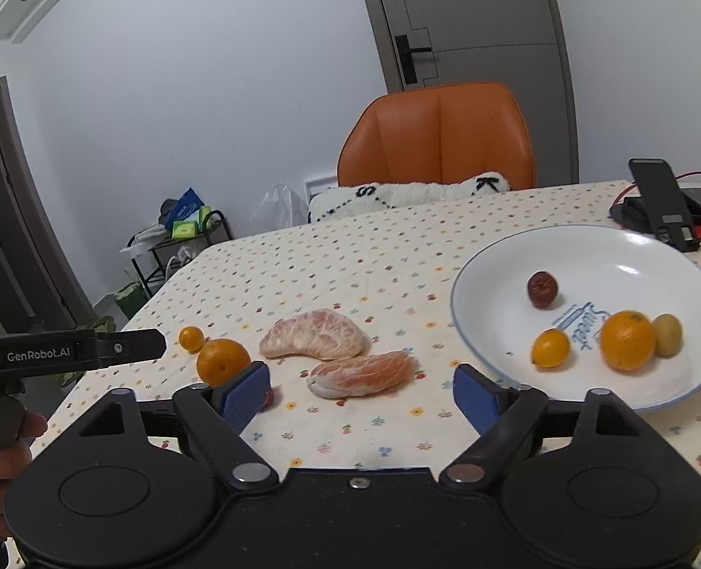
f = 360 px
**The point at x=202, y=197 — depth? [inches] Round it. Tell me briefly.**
In this image, the depth of the point at x=202, y=197 is roughly 76in.

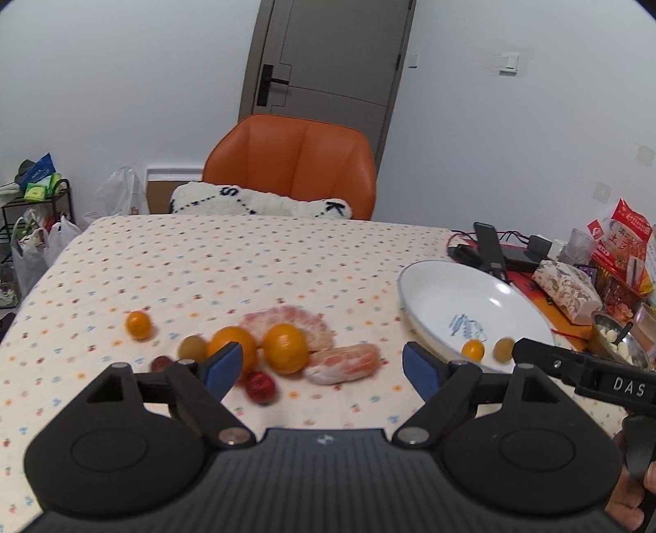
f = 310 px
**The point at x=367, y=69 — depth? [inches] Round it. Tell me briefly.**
In this image, the depth of the point at x=367, y=69 is roughly 58in.

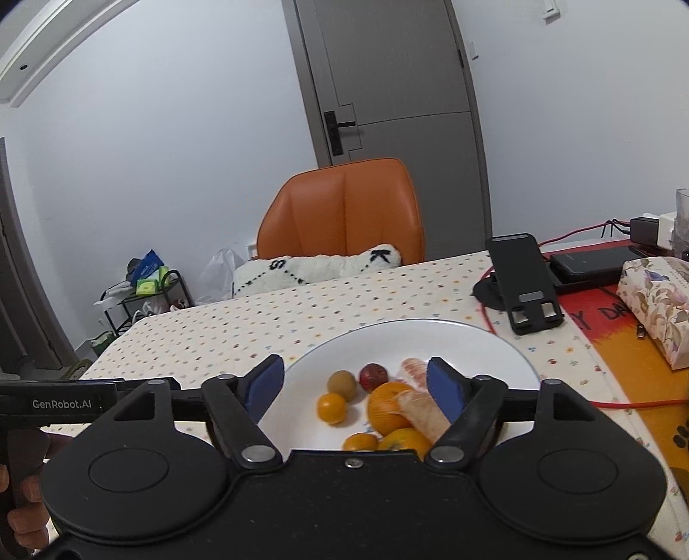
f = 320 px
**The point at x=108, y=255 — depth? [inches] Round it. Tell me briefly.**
In this image, the depth of the point at x=108, y=255 is roughly 70in.

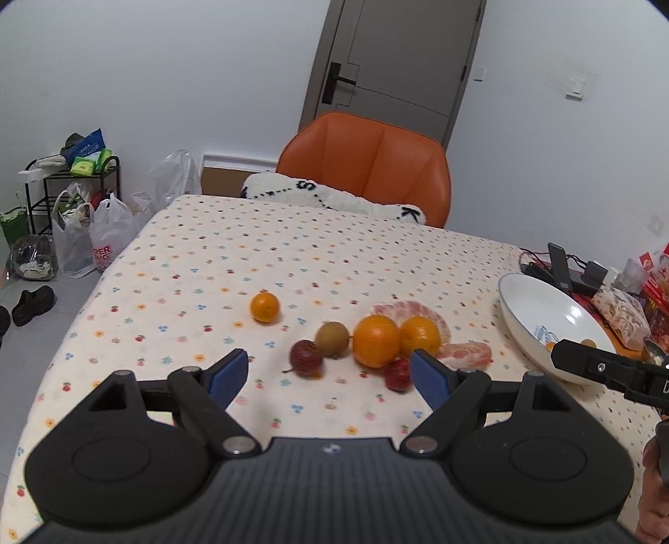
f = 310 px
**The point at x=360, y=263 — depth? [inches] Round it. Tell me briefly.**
In this image, the depth of the point at x=360, y=263 is roughly 15in.

